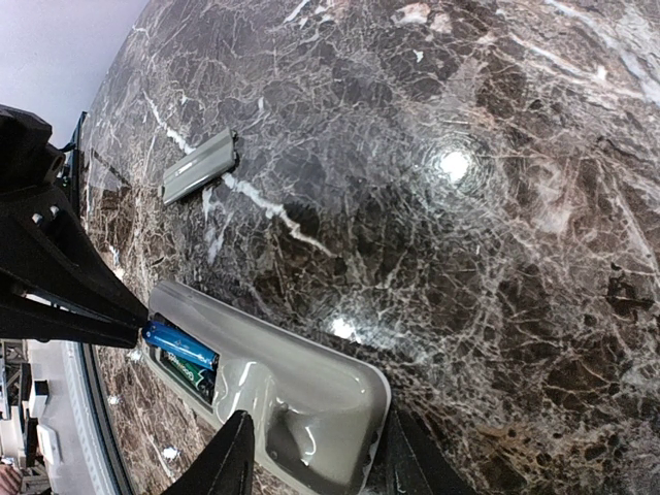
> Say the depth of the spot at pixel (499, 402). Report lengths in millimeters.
79 mm
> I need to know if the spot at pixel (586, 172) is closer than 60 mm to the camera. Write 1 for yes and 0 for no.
0
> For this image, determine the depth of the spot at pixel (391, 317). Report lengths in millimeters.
104 mm
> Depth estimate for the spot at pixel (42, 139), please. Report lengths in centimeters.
12 cm
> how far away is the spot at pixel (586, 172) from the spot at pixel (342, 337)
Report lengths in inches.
4 in
